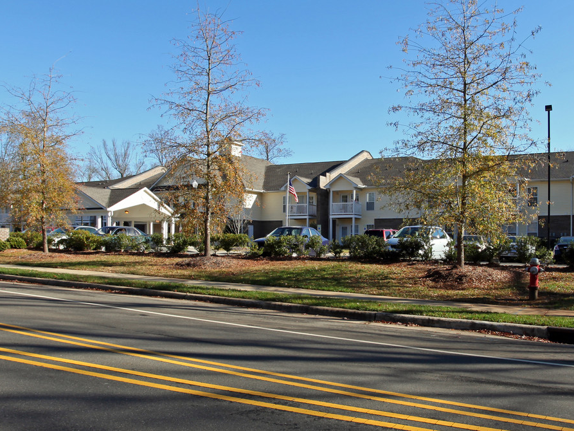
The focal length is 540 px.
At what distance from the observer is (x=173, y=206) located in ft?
68.3

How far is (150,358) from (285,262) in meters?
13.1

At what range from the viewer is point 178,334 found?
8.64m

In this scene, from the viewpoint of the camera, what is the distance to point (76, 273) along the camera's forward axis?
19045 mm

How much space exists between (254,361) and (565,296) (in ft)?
29.6

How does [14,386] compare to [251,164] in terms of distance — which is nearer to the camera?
[14,386]

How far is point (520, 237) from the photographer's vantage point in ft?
55.5

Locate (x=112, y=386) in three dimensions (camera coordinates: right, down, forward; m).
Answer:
(-1.72, 1.71, 5.66)

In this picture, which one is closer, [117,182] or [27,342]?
[27,342]

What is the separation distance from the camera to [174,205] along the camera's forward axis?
2069cm

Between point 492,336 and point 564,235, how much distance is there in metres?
30.5

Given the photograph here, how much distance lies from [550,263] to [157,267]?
13.5 m

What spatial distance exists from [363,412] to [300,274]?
40.2 ft

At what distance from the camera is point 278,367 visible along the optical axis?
648cm

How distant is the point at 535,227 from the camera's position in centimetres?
3623

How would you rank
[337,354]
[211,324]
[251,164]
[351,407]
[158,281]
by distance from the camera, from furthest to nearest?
[251,164], [158,281], [211,324], [337,354], [351,407]

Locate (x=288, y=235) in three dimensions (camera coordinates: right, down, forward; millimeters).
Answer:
(107, 801, 21650)

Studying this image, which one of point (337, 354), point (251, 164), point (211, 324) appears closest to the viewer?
point (337, 354)

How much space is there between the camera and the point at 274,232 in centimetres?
2766

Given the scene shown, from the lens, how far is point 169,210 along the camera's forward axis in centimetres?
2207

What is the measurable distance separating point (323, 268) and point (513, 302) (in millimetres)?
6794

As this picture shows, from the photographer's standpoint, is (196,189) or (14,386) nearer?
(14,386)

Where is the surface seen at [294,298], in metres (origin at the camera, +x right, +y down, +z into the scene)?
(0.20, 1.95, 12.81)
